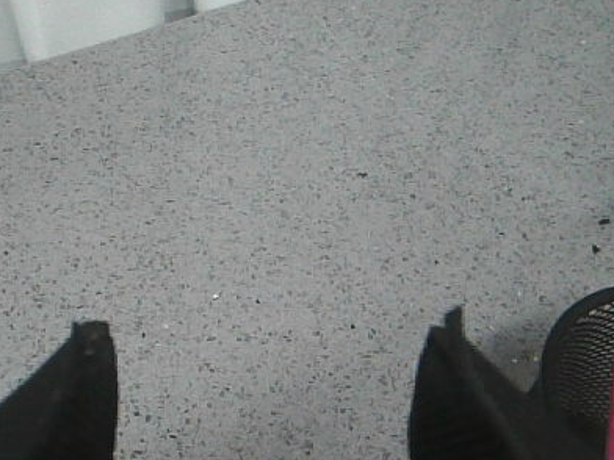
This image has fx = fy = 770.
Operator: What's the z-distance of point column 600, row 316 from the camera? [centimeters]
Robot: 27.1
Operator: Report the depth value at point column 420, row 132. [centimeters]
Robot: 44.6
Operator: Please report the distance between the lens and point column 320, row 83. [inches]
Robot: 18.2
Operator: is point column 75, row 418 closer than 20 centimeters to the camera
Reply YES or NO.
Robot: YES.
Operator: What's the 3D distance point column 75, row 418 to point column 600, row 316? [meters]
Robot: 0.221
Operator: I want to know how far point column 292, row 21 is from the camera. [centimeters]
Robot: 49.6
